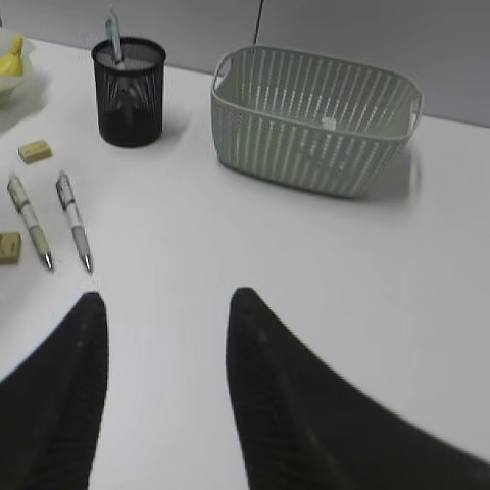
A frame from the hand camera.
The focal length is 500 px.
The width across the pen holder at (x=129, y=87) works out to 7 cm.
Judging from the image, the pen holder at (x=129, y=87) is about 12 cm long.
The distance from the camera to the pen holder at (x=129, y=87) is 53 cm.
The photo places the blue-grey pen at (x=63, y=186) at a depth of 52 cm.
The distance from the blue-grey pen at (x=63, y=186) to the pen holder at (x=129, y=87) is 13 cm.
